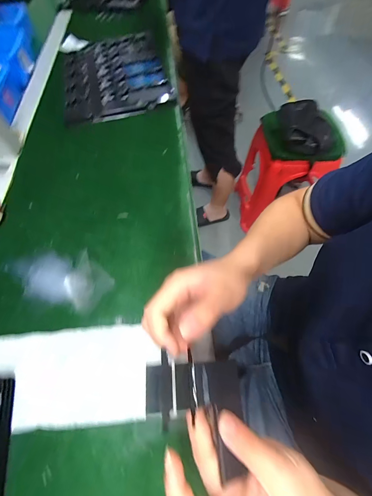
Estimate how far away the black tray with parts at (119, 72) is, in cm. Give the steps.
Edges: (64, 118), (175, 93)
Real size ≈ 26.2 cm
Apparent size = √((175 - 64)² + (118 - 93)²) = 114 px
Focal length ≈ 240 px
Distance = focal length · real size / apparent size = 240 · 26.2 / 114 = 55.2 cm
